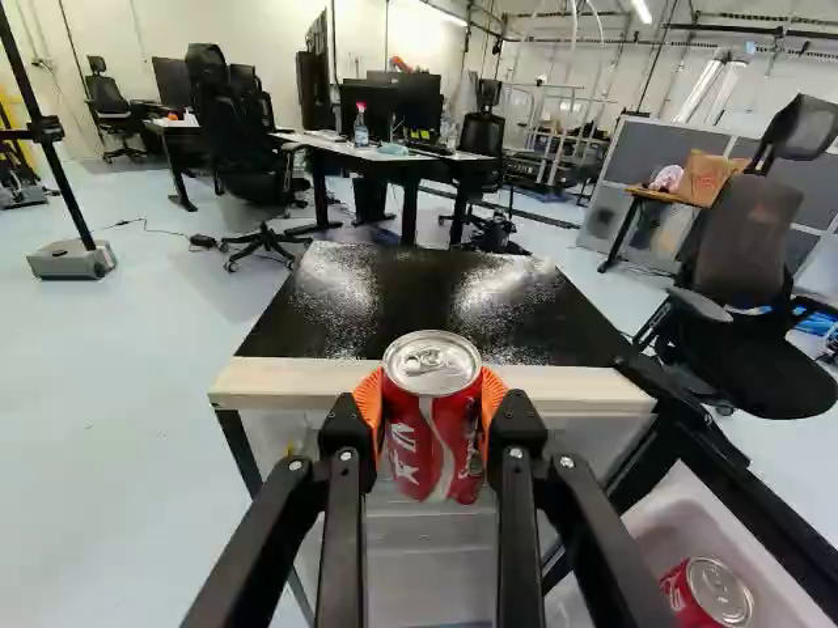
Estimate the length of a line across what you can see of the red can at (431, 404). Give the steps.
Real size ≈ 11.3 cm
Edge pixels: (431, 330), (433, 500)
Apparent size = √((433 − 431)² + (500 − 330)²) = 170 px
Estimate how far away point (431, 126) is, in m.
2.15
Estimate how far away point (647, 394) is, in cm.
32.6
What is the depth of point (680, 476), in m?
0.29
